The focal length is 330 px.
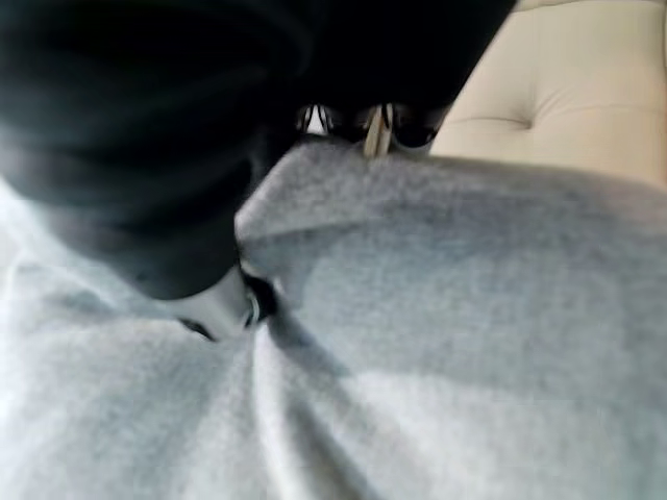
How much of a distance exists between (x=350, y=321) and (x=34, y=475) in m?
0.090

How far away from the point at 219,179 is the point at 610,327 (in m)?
0.088

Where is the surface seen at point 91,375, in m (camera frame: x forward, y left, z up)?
(0.093, 0.064, -0.031)

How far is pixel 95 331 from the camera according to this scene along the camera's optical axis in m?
0.102

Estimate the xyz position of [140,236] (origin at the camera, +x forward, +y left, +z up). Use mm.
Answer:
(61, 33, 5)

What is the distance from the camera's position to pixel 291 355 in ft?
0.293

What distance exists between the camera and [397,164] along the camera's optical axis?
10.0cm

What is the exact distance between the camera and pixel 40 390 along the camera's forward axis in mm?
93

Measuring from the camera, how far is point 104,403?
0.291ft

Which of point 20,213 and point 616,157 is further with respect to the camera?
point 616,157

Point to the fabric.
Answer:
[438,313]

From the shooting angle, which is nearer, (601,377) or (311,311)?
(601,377)

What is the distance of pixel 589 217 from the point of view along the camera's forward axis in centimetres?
8.1

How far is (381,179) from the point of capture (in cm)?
10.0

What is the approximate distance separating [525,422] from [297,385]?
0.167ft

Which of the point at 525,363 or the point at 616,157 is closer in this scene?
the point at 525,363

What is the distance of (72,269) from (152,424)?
0.166 feet

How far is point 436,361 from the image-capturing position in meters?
0.080
